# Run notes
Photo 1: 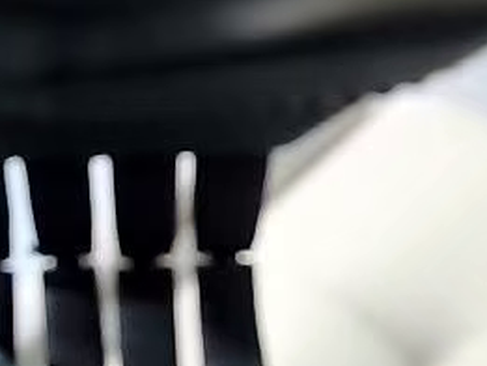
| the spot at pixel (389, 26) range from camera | 0.064 metres. |
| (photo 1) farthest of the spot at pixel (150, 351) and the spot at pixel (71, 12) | The spot at pixel (150, 351). |
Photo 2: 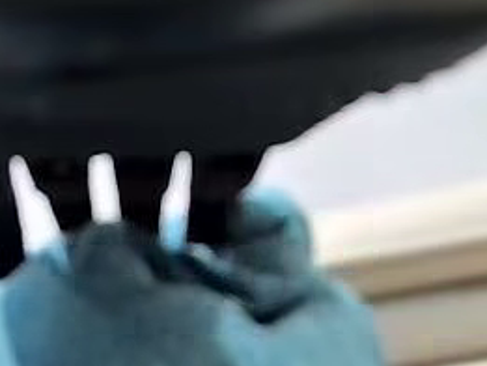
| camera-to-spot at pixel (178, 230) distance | 0.125 metres. |
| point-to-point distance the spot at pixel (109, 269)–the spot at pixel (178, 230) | 0.022 metres. |
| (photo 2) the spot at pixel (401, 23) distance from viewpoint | 0.062 metres. |
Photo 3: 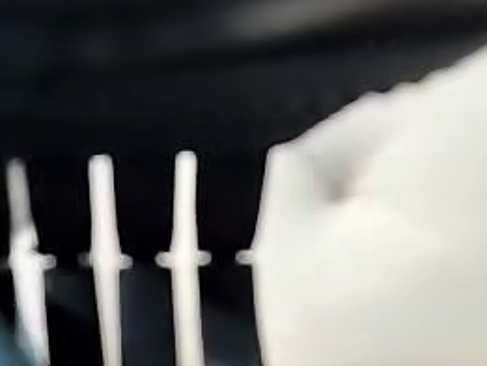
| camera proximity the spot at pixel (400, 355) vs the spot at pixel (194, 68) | The spot at pixel (194, 68). |
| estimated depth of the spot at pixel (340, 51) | 0.067 metres. |
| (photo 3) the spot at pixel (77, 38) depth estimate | 0.055 metres. |
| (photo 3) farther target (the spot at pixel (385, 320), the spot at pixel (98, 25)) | The spot at pixel (385, 320). |
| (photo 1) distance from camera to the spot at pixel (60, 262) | 0.105 metres. |
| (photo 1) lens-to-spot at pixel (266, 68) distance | 0.064 metres. |
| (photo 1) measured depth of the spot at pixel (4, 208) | 0.100 metres. |
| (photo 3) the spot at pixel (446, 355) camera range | 0.341 metres. |
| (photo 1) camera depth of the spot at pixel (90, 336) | 0.104 metres. |
